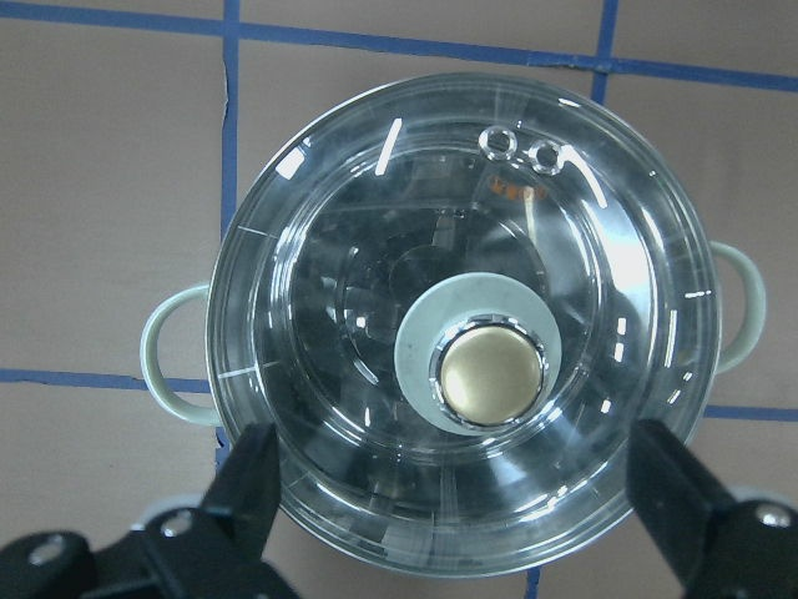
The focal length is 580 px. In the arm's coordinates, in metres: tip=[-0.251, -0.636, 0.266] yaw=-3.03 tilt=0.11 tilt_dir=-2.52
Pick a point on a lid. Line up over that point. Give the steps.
Lid: pixel (464, 277)
Going straight down, the gripper lands at: (429, 379)
Offset right in the image: about 0.017 m
Offset up in the image: about 0.034 m
Image right, in the arm's axes = (cos(yaw), sin(yaw)) = (cos(-3.03), sin(-3.03)) = (-0.994, -0.111)
Image up, in the arm's axes = (-sin(yaw), cos(yaw)) = (0.111, -0.994)
Move = offset right * image right + offset up * image up = 0.017 * (-0.994, -0.111) + 0.034 * (0.111, -0.994) = (-0.013, -0.036) m
Goal = tip + move = (-0.251, -0.636) + (-0.013, -0.036) = (-0.264, -0.672) m
Distance to move = sqrt((-0.013)^2 + (-0.036)^2) = 0.038 m
Already lined up (within 0.02 m)? 0.038 >= 0.02, so no
